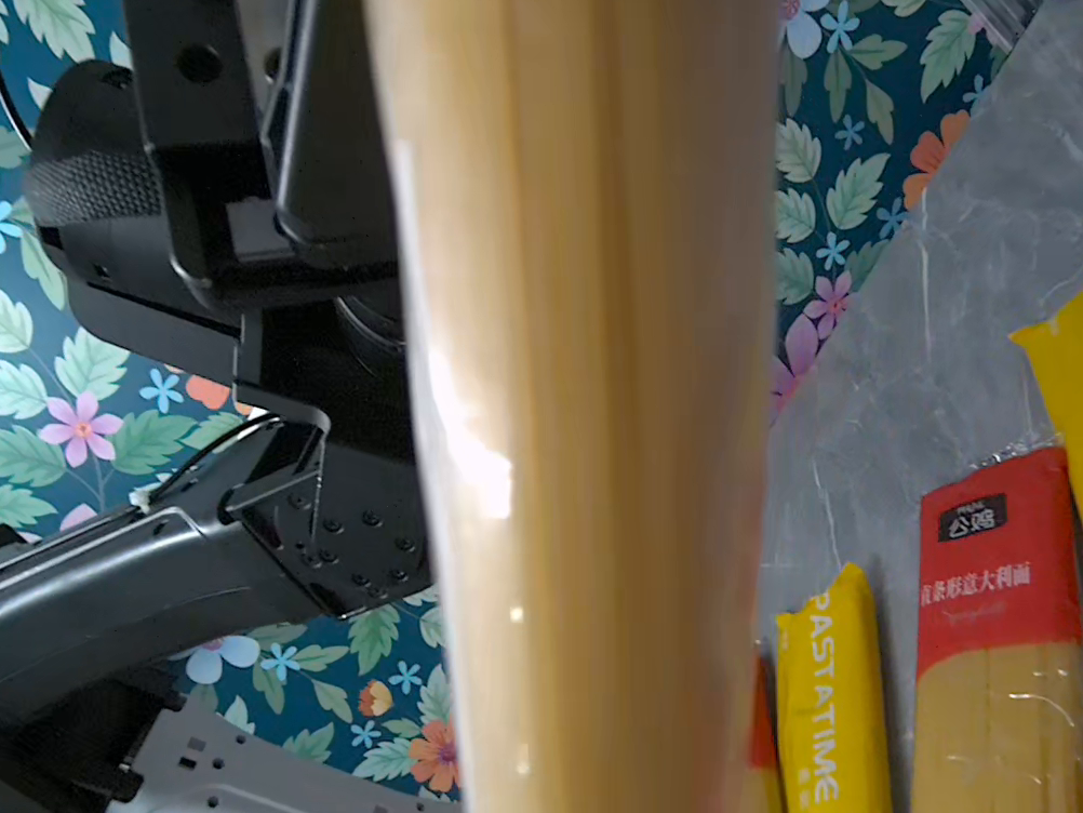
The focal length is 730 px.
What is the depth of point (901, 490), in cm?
50.6
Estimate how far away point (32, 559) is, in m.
0.301
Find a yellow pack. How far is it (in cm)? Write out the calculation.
Position in the image: (830, 688)
Opposite edges: (779, 709), (882, 700)
Span in pixels = √((882 - 779)² + (709 - 700)²) = 103 px
Real span ≈ 6.2 cm
Depth = focal length · real span / span in pixels = 730 · 6.2 / 103 = 43.9 cm
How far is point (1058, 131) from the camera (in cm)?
54.2
